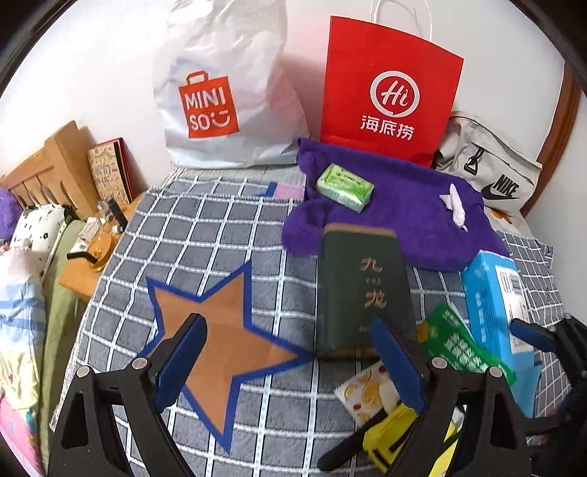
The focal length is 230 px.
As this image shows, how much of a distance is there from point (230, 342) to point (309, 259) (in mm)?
128

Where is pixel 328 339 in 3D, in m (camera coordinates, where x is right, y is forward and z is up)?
(0.028, 0.151, -0.060)

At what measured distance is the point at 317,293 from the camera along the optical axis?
22.3 centimetres

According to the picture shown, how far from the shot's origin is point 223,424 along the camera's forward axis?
0.152 meters

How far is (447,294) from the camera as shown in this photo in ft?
0.776

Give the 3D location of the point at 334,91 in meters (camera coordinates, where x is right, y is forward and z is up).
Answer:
(0.072, 0.284, 0.259)

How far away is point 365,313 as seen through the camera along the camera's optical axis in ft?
0.525

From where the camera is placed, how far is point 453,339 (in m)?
0.160

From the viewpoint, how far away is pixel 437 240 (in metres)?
0.282

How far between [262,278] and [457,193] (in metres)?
0.367

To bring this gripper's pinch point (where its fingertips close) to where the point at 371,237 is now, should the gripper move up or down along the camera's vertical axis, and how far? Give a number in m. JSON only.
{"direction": "up", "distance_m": 0.052}

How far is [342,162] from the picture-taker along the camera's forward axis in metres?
0.361

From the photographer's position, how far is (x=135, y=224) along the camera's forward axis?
273mm

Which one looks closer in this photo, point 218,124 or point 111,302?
point 111,302

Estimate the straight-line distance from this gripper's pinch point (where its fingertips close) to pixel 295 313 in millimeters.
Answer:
92

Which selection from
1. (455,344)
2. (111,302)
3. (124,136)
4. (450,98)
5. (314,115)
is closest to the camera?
(455,344)

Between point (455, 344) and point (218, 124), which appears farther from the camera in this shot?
point (218, 124)

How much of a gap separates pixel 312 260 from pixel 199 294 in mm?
133

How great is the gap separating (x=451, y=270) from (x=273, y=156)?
12.35 inches

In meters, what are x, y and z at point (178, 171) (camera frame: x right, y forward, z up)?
(-0.203, 0.358, 0.152)

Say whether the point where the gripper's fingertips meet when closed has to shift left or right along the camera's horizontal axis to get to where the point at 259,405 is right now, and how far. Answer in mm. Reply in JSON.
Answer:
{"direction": "left", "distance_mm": 26}

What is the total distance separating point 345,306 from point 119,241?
0.301m

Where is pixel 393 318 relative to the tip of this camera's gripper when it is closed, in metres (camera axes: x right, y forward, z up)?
(0.081, 0.027, -0.015)

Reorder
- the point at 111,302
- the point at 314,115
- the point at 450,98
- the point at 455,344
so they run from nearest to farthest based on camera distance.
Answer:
the point at 455,344 < the point at 111,302 < the point at 450,98 < the point at 314,115

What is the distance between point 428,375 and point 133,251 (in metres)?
0.322

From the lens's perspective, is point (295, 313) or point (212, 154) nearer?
point (295, 313)

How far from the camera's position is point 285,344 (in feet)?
0.666
